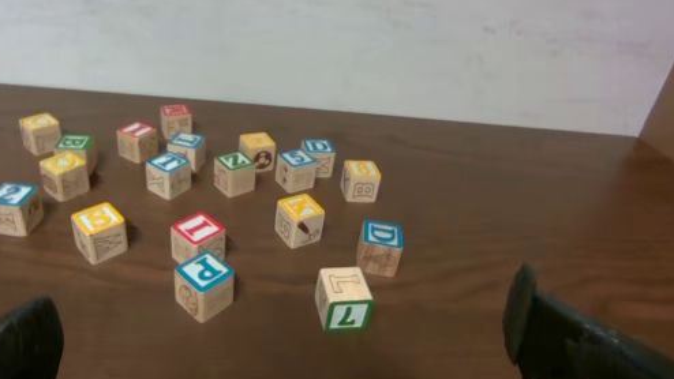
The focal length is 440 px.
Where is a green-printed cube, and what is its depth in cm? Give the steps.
Position in the image: (343, 296)
Edge pixels: (342, 268), (345, 330)
Apparent size = sqrt((345 - 342)**2 + (330 - 268)**2) = 62 px
Real size ~ 4.2 cm
Distance from the camera = focal length * real size / apparent size = 440 * 4.2 / 62 = 29.8 cm
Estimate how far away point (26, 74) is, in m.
0.594
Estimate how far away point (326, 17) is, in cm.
56.6
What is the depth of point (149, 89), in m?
0.609
